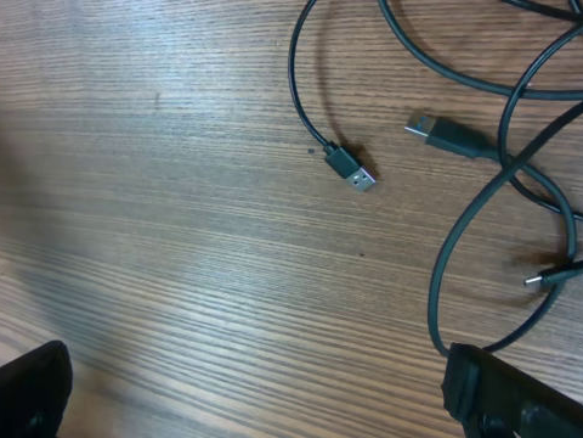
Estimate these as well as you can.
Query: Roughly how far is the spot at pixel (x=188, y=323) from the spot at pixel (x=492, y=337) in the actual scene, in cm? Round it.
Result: 21 cm
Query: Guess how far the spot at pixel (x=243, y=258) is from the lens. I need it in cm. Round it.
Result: 27 cm
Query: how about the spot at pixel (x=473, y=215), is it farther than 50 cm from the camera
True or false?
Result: False
